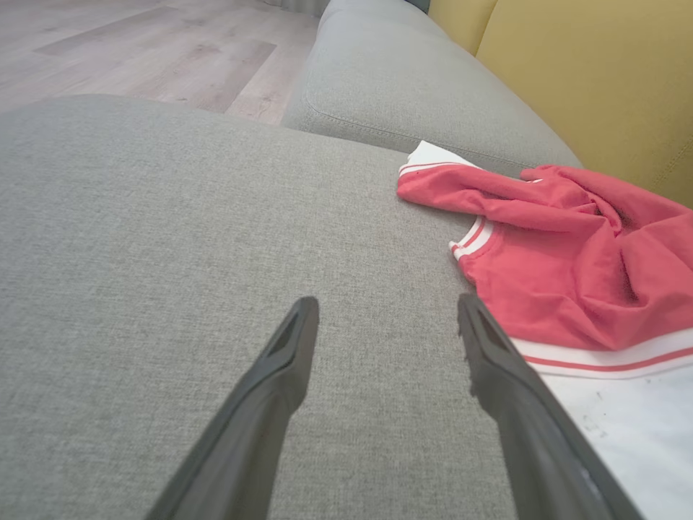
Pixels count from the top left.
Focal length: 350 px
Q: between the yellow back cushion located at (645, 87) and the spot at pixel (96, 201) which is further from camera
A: The yellow back cushion located at (645, 87)
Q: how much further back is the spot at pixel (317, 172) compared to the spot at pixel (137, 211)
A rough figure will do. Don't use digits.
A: Eight centimetres
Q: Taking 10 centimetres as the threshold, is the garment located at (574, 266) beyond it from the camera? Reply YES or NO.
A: YES
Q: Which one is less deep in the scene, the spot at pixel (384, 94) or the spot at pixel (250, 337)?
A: The spot at pixel (250, 337)
